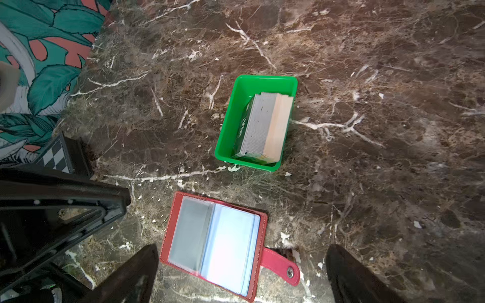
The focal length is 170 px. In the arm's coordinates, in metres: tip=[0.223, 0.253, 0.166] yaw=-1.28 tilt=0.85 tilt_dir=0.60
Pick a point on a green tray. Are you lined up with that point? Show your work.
Green tray: at (250, 84)
Spot straight below the gripper: (275, 233)
Offset right in the picture ≈ -0.020 m
Offset up in the picture ≈ 0.209 m
Picture right, in the arm's axes = (cos(yaw), sin(yaw)) = (cos(-1.28), sin(-1.28)) = (0.287, -0.958)
Picture up, in the arm's axes = (-sin(yaw), cos(yaw)) = (0.958, 0.287)
Move = offset right × picture right + offset up × picture up = -0.020 × (0.287, -0.958) + 0.209 × (0.958, 0.287) = (0.194, 0.079) m
Goal = tip + move = (0.223, 0.253) + (0.194, 0.079) = (0.417, 0.332) m
Length of the move = √(0.194² + 0.079²) = 0.209 m
Lined up (within 0.02 m)? 0.209 ≥ 0.02, so no
